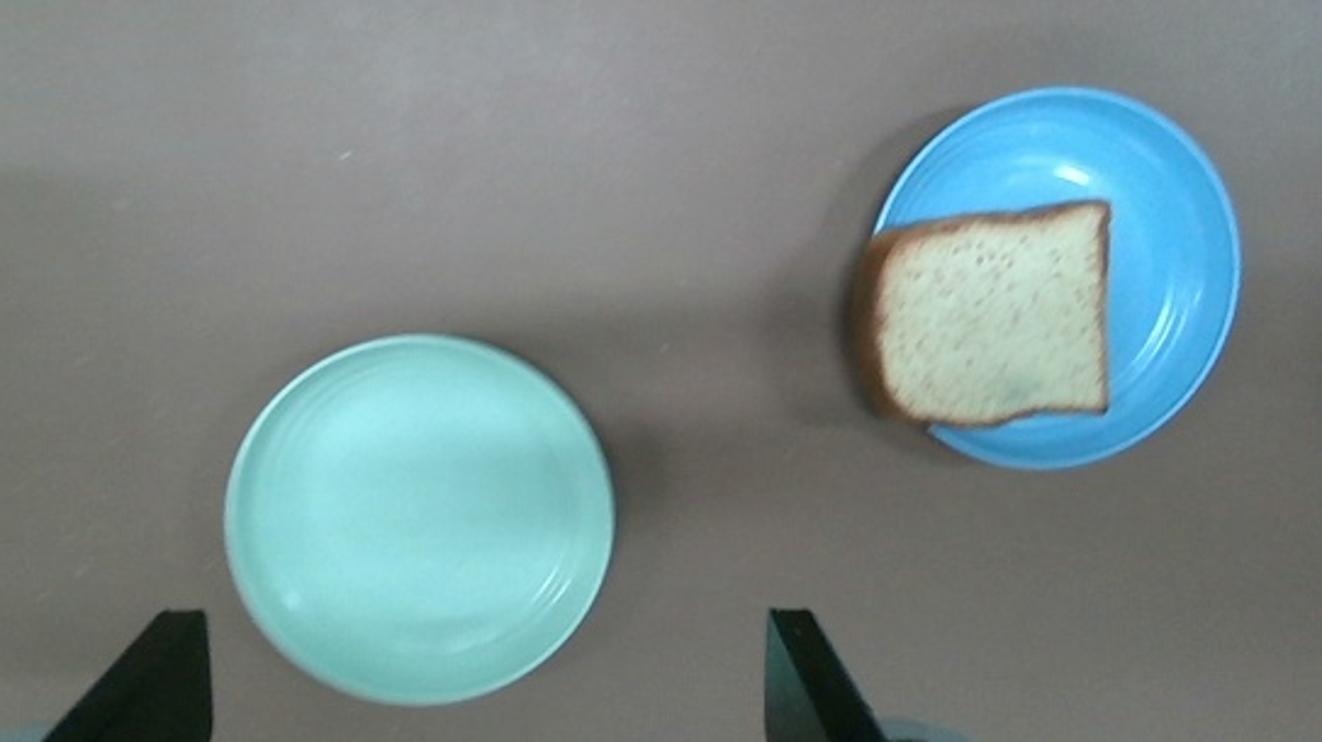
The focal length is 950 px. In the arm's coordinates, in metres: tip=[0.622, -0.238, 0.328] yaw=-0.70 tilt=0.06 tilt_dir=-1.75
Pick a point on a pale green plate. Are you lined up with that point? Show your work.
Pale green plate: pixel (419, 514)
Spot straight below the gripper: (513, 302)
Offset right in the image ≈ -0.052 m
Offset up in the image ≈ -0.113 m
Image right, in the arm's axes = (cos(yaw), sin(yaw)) = (cos(-0.70), sin(-0.70)) = (0.765, -0.644)
Image up, in the arm's axes = (-sin(yaw), cos(yaw)) = (0.644, 0.765)
Move = offset right · image right + offset up · image up = -0.052 · (0.765, -0.644) + (-0.113) · (0.644, 0.765) = (-0.113, -0.053) m
Goal = tip + move = (0.622, -0.238) + (-0.113, -0.053) = (0.509, -0.291) m
Length of the move = √((-0.113)² + (-0.053)²) = 0.125 m
Lined up (within 0.02 m)? 0.125 ≥ 0.02, so no
